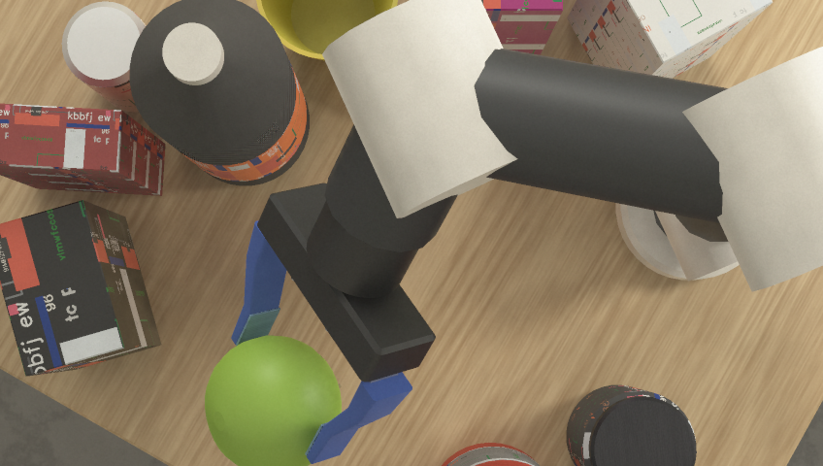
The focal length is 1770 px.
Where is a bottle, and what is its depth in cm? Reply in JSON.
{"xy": [220, 90], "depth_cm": 93.1}
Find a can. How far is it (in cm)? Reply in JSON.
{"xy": [103, 49], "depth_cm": 107.8}
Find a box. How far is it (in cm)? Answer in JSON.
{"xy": [80, 149], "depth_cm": 101.8}
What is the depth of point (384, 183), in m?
0.789
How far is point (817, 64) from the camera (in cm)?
72.6
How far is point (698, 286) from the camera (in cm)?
120.6
